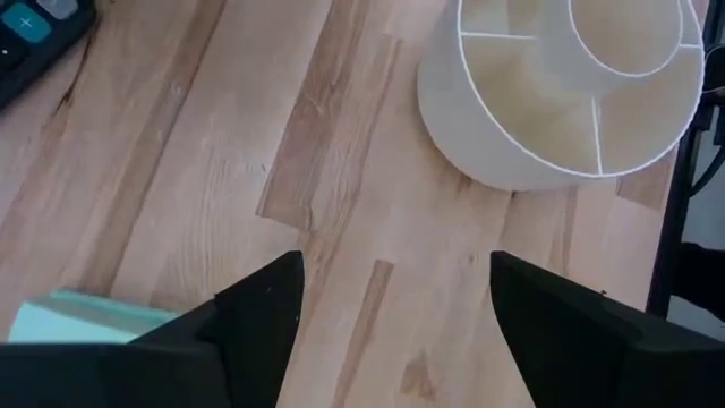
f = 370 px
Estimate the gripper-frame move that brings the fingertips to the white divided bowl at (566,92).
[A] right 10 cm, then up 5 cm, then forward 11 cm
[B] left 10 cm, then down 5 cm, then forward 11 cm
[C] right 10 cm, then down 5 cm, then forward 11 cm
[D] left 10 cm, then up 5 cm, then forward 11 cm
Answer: [A] right 10 cm, then up 5 cm, then forward 11 cm
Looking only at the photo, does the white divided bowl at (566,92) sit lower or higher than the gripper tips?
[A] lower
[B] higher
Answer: [B] higher
